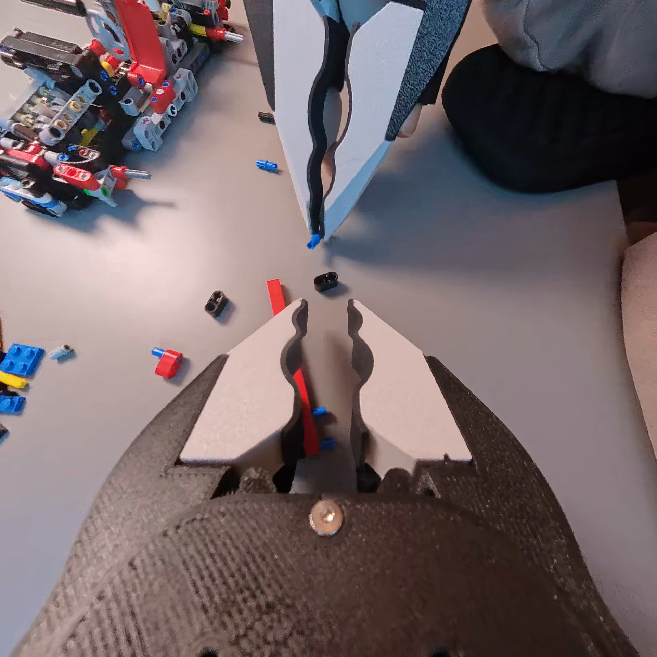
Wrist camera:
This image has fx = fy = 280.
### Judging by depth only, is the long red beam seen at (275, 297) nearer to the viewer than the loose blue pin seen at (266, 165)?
Yes.

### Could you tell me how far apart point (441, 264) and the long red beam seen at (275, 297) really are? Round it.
The distance is about 4 inches.

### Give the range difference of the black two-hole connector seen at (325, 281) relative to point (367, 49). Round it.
2 inches farther.

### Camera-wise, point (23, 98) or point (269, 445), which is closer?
Closer: point (269, 445)

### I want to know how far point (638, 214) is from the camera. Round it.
It's roughly 8 inches from the lens.

